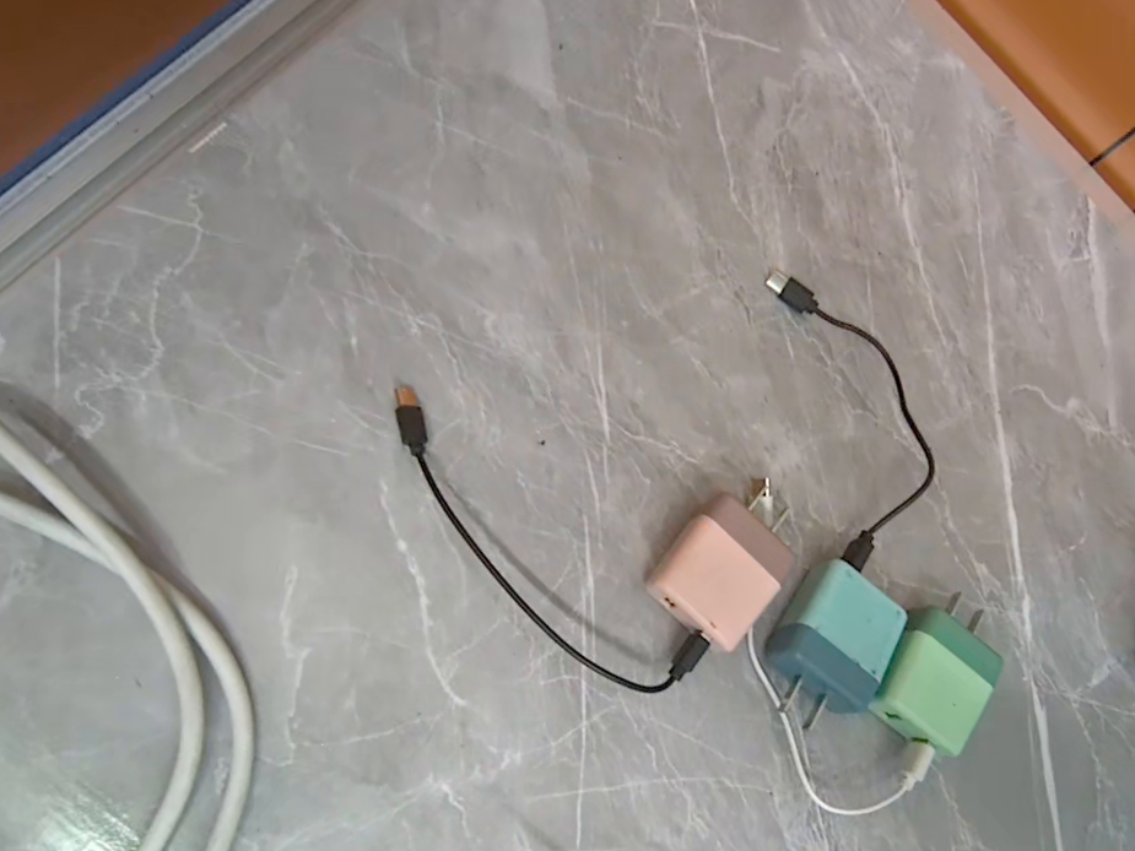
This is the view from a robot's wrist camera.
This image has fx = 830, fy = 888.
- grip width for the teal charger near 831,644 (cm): 4.6
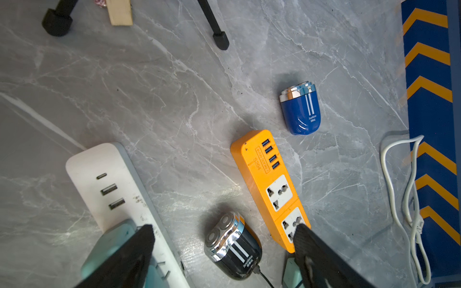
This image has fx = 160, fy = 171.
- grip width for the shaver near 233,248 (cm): 6.8
